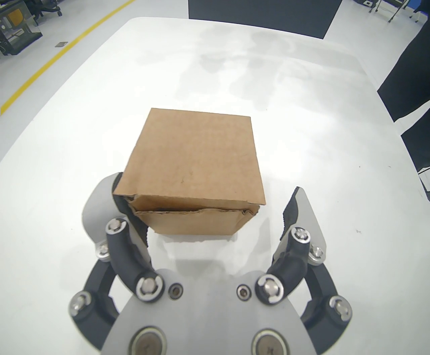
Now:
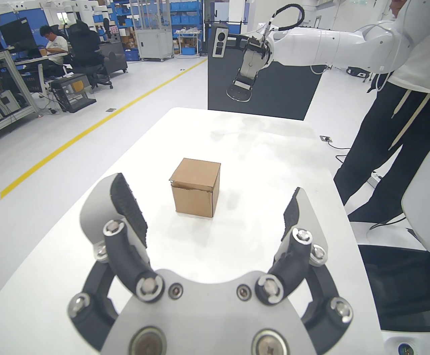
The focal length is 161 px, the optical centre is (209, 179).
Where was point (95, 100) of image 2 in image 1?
[41, 33]
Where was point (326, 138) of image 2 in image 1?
hidden
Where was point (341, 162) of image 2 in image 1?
hidden
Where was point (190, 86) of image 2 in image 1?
[163, 4]
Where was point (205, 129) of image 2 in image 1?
[190, 51]
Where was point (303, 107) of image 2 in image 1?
[320, 30]
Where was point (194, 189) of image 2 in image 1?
[183, 212]
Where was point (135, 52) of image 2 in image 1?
out of view
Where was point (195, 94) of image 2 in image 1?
[170, 14]
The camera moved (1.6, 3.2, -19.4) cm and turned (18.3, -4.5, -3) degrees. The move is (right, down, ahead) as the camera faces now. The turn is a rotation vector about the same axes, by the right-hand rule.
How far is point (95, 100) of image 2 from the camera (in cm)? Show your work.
In image 1: (41, 33)
Lens distortion: too large to triangulate
Estimated depth ~ 260.4 cm
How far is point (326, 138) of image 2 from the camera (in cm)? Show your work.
In image 1: hidden, so can't triangulate
Estimated depth ~ 189.8 cm
